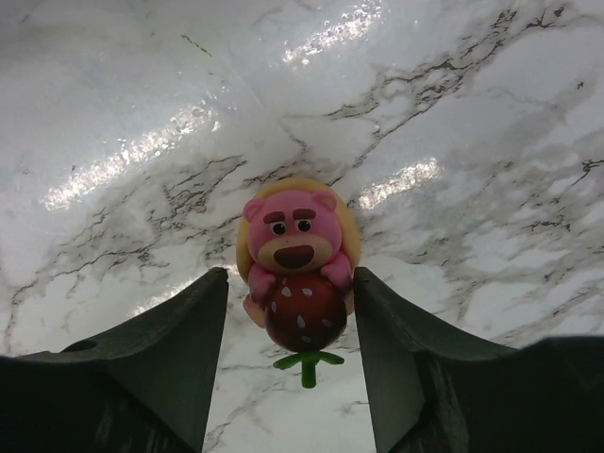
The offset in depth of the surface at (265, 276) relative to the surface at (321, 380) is -6 cm.
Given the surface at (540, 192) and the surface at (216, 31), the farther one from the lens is the surface at (540, 192).
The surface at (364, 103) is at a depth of 15 cm.
